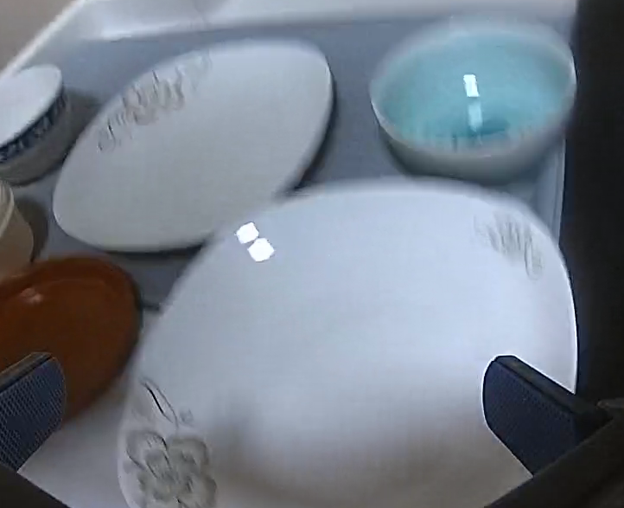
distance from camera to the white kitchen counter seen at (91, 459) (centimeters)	33
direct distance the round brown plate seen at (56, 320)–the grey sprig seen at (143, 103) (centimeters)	21
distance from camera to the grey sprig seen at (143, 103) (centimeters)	52
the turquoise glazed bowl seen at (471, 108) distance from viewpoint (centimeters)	41
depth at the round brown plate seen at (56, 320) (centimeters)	41
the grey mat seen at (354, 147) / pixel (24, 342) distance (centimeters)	26
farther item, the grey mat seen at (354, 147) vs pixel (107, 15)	pixel (107, 15)
